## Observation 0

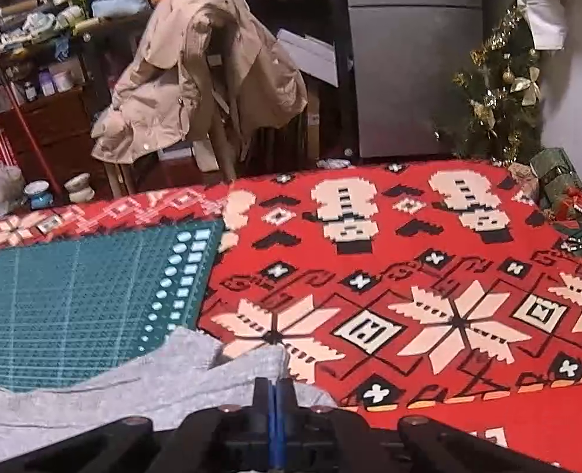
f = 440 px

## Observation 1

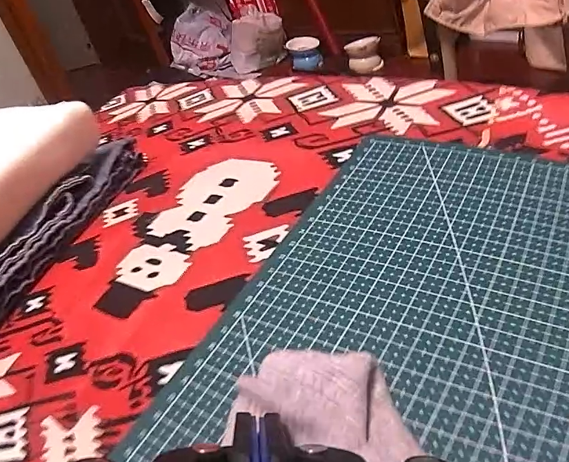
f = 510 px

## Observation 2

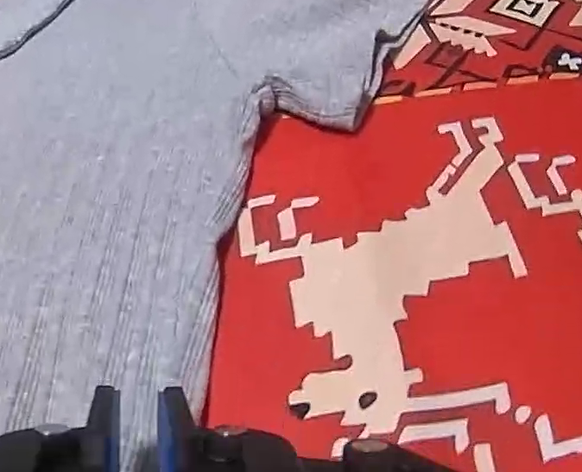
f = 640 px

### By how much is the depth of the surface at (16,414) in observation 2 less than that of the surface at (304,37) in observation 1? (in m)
1.580 m.

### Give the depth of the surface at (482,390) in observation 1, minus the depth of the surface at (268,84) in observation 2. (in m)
-0.103 m.

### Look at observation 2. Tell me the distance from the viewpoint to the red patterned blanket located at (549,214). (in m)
About 0.230 m.

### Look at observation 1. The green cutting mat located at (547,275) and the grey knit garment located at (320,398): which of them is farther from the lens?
The green cutting mat.

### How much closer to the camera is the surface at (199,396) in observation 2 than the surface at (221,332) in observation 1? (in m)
0.035 m.

